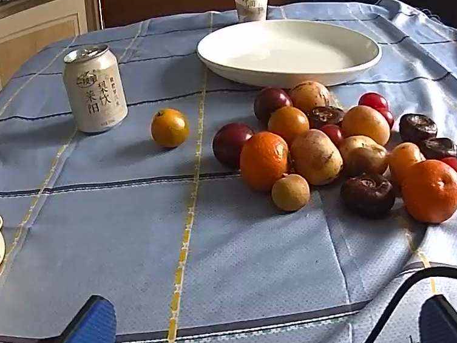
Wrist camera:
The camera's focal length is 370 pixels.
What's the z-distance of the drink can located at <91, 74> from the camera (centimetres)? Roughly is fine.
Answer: 35 centimetres.
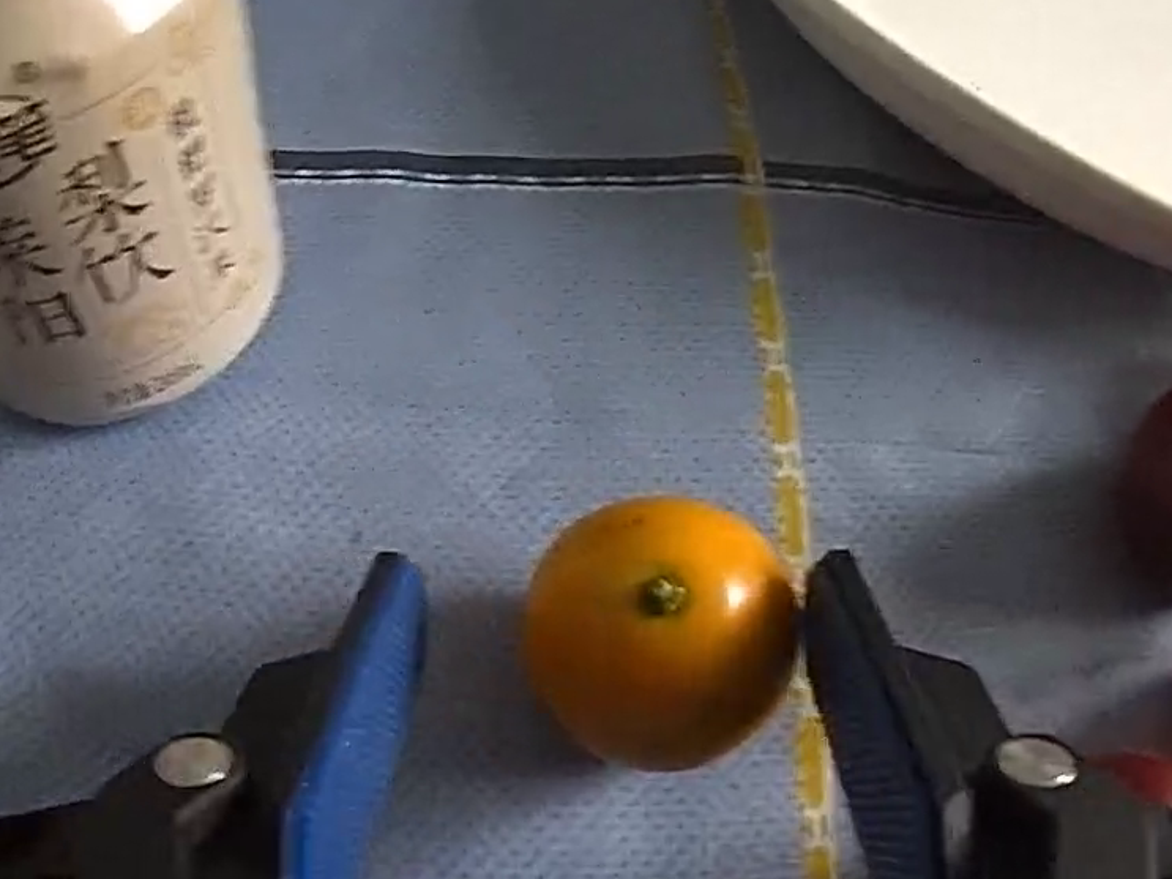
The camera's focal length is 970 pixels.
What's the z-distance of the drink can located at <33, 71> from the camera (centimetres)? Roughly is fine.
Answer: 9 centimetres.
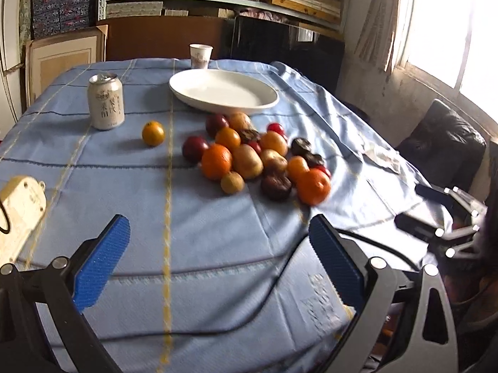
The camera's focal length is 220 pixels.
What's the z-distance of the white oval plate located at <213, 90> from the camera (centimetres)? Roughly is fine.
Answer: 53 centimetres.
